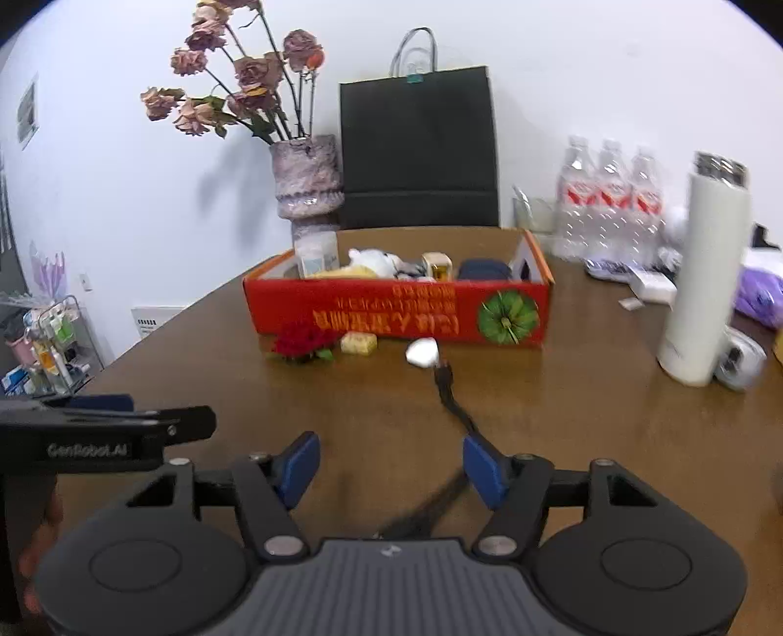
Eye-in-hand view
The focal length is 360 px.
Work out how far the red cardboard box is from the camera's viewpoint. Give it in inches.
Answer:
Its depth is about 13.8in.
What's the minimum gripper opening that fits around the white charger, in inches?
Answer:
Around 1.2in across.
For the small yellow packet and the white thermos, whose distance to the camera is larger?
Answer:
The small yellow packet is the more distant one.
